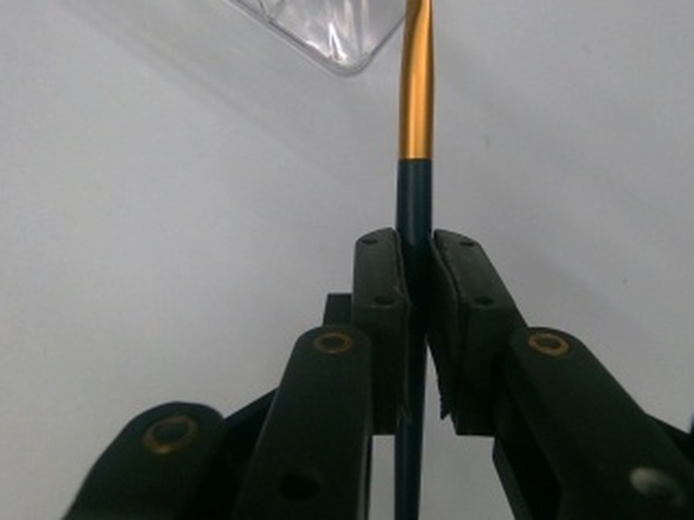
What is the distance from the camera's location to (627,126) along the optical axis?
0.174 metres

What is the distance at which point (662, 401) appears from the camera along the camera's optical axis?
0.526 feet

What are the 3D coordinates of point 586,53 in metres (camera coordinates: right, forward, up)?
(0.094, 0.179, 0.082)

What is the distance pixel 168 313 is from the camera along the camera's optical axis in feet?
0.587

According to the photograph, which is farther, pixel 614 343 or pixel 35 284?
pixel 35 284

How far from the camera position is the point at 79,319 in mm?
181

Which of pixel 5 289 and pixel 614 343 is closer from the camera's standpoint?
pixel 614 343

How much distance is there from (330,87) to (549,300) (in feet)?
0.382

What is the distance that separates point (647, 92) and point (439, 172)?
88 millimetres

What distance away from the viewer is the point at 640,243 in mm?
168

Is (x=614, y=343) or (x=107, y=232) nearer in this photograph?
(x=614, y=343)

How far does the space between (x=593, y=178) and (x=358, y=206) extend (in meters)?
0.089

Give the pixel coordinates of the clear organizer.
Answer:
[324,27]

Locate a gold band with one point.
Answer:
(415, 102)

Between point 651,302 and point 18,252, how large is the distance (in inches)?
9.37

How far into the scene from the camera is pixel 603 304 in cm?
16.6

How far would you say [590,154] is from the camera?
17.4 centimetres

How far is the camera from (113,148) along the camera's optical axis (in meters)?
0.189

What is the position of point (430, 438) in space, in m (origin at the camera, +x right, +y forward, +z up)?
(0.030, 0.164, -0.063)
